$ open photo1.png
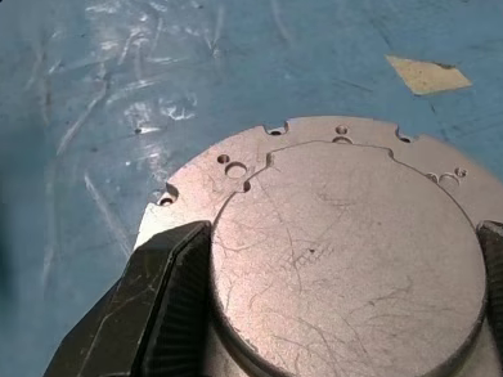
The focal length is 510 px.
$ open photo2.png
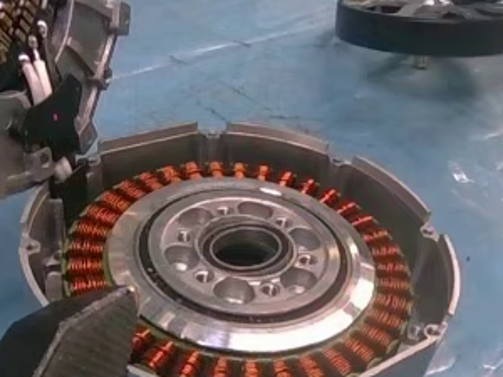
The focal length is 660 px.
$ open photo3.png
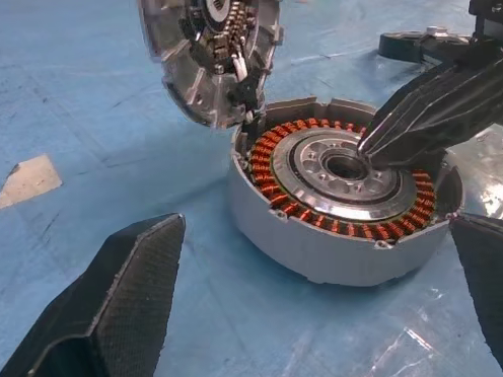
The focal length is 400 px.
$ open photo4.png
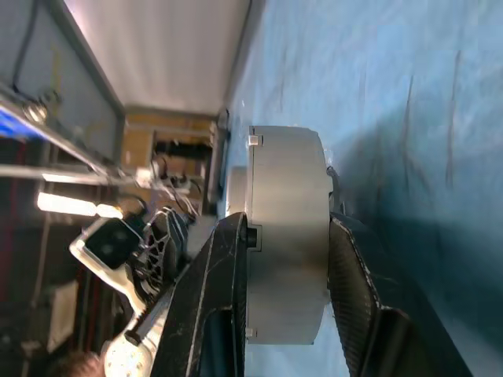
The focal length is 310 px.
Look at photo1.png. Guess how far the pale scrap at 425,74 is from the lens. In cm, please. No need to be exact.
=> 22 cm
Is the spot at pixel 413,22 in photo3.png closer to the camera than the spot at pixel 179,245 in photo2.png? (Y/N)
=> N
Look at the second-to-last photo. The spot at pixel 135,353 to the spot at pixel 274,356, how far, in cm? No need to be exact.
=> 7 cm
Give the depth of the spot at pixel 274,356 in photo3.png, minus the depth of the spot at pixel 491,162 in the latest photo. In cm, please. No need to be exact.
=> 5 cm
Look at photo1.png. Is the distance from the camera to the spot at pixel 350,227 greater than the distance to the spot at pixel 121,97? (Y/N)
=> N
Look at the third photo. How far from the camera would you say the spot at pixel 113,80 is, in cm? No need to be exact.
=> 24 cm
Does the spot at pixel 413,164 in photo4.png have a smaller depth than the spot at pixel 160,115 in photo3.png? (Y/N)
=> Y
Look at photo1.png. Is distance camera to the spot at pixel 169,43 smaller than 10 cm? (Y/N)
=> N
